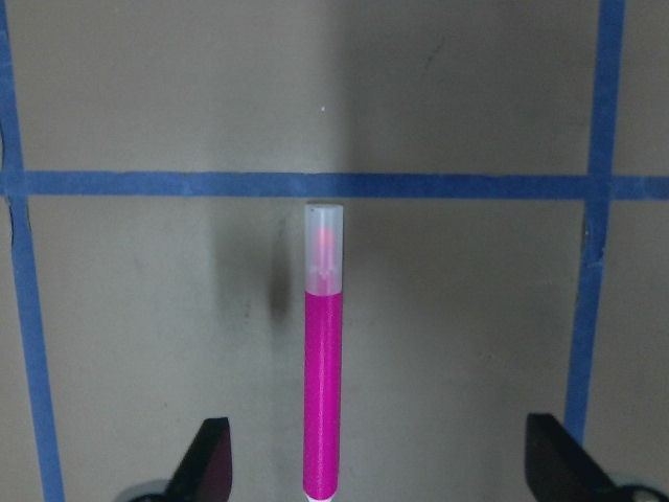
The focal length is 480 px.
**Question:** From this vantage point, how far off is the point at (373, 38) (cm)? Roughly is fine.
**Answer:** 19 centimetres

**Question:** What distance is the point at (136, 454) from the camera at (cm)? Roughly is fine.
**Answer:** 22 centimetres

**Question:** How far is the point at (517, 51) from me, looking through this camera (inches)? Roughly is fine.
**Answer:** 7 inches

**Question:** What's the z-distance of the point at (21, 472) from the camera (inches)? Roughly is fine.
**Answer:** 9 inches

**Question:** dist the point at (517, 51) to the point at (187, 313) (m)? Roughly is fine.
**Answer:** 0.17 metres

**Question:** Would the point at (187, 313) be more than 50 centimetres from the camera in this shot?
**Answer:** no

